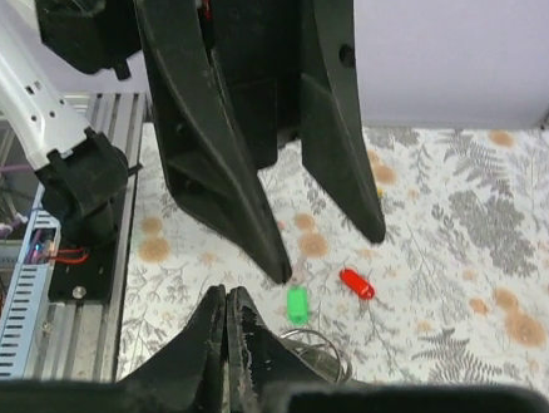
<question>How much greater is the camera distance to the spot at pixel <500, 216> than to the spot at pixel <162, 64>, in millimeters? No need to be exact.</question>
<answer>About 526 mm further away.</answer>
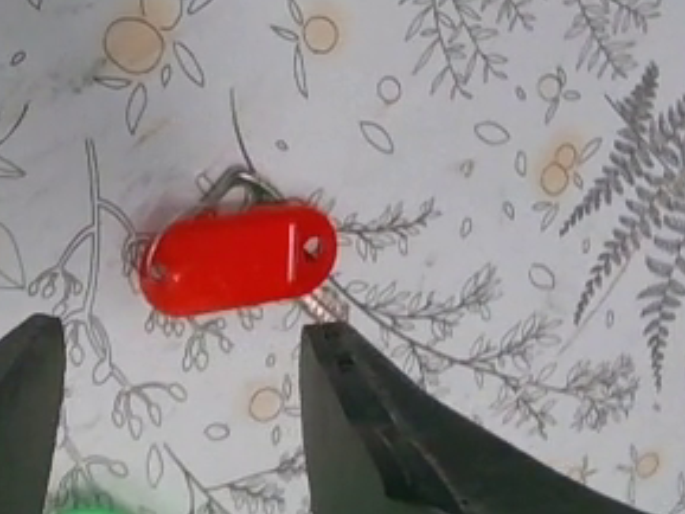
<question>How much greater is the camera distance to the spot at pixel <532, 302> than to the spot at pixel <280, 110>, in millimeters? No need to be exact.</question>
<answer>About 52 mm further away.</answer>
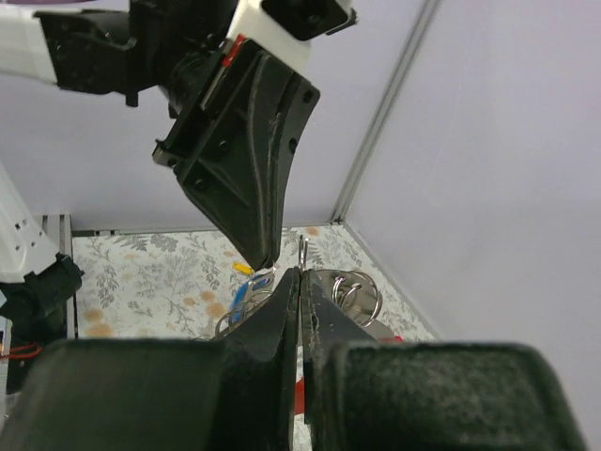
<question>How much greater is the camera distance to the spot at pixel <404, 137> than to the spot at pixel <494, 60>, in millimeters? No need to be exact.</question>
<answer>About 212 mm further away.</answer>
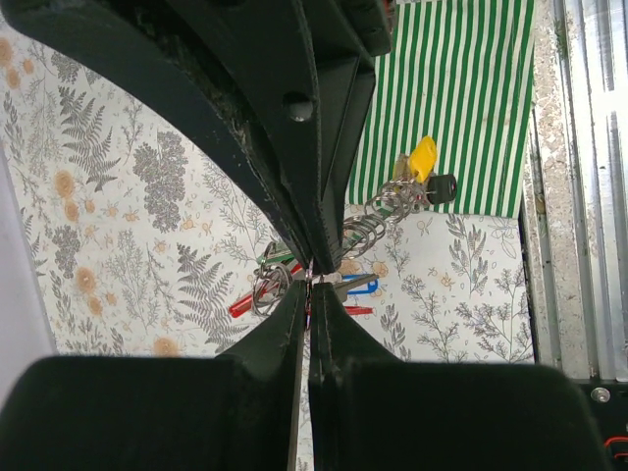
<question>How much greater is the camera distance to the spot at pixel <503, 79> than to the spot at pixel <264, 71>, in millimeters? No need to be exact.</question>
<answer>About 255 mm further away.</answer>
